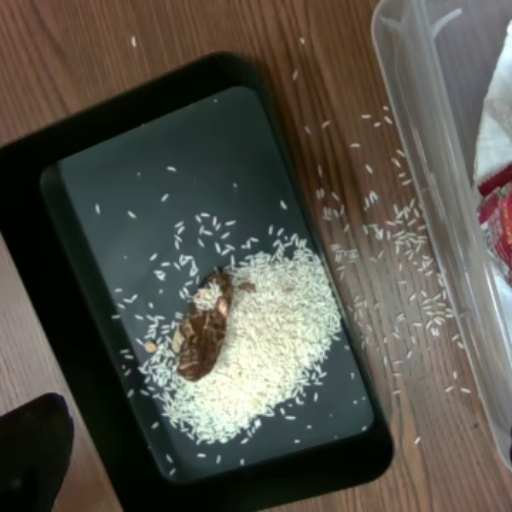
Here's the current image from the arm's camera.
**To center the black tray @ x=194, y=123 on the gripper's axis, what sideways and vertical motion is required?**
Left: 6.5 centimetres, up: 2.0 centimetres

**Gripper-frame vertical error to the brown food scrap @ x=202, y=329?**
Down: 9.8 centimetres

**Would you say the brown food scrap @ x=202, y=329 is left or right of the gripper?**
Left

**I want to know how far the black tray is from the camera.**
About 29.6 centimetres

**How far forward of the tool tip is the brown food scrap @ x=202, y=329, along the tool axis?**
About 17.3 centimetres

